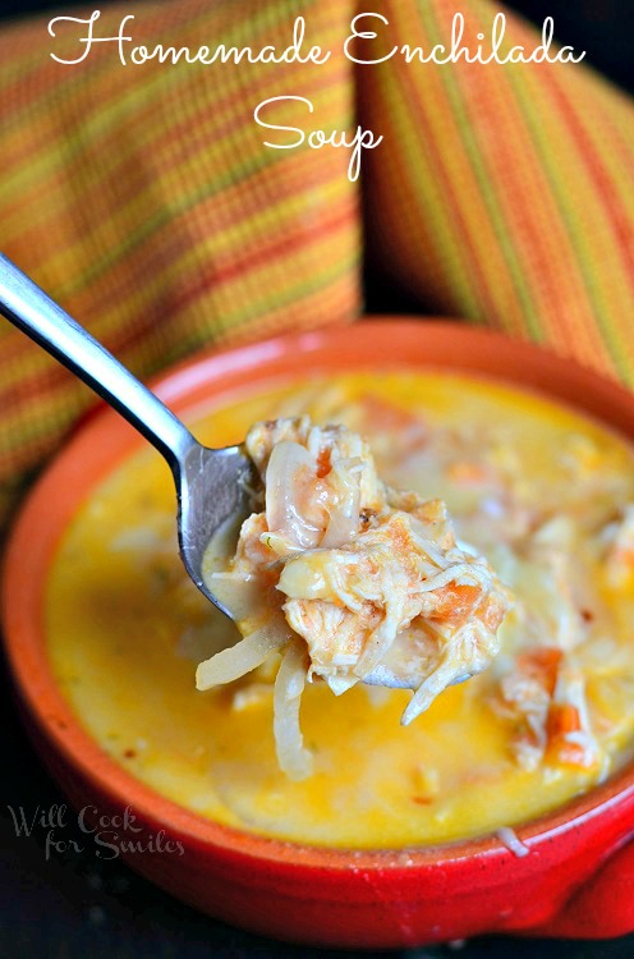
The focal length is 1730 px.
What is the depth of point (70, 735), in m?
0.332
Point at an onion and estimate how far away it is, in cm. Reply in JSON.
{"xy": [290, 712], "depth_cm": 31.9}
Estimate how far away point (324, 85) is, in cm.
42.0
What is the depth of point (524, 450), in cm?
40.8
